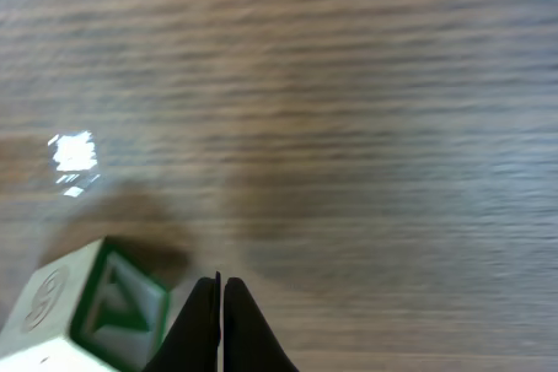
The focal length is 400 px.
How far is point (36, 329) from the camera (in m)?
0.091
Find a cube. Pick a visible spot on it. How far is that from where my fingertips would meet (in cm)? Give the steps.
Where the fingertips would meet: at (220, 296), depth: about 9.5 cm
Cube: at (86, 318), depth: about 8.9 cm
Ahead = object depth - fingertip depth = 8.9 - 9.5 = -0.6 cm
Right of the fingertips: about -3.0 cm
Down from the fingertips: about 0.3 cm
Total distance = sqrt(ahead^2 + right^2 + down^2) = sqrt((-0.6)^2 + (-3.0)^2 + 0.3^2) = 3.1 cm
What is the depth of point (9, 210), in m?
0.103
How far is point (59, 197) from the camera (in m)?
0.099
